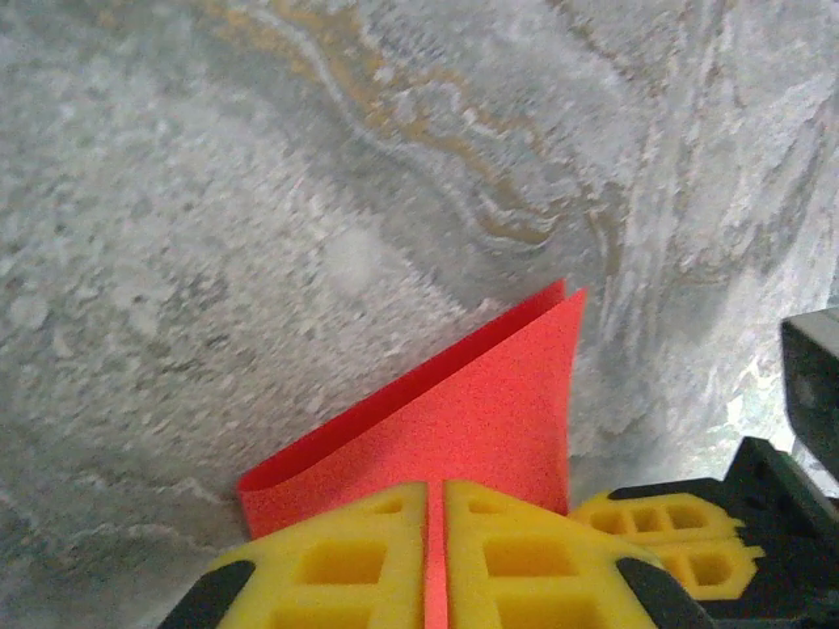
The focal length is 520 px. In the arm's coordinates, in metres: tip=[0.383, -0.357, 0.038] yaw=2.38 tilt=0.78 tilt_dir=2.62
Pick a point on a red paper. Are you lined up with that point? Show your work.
Red paper: at (476, 416)
Where the gripper would land if it went straight down: (369, 467)
Error right in the picture ≈ 0.033 m
Error up in the picture ≈ 0.001 m
Picture right, in the arm's axes = (cos(yaw), sin(yaw)) = (cos(2.38), sin(2.38)) = (-0.724, 0.690)
Picture up, in the arm's axes = (-sin(yaw), cos(yaw)) = (-0.690, -0.724)
Move = error right * picture right + error up * picture up = 0.033 * (-0.724, 0.690) + 0.001 * (-0.690, -0.724) = (-0.025, 0.022) m
Target = tip + move = (0.383, -0.357) + (-0.025, 0.022) = (0.358, -0.335) m
Distance to move = sqrt((-0.025)^2 + 0.022^2) = 0.033 m
Lined up (within 0.02 m)? 0.033 >= 0.02, so no
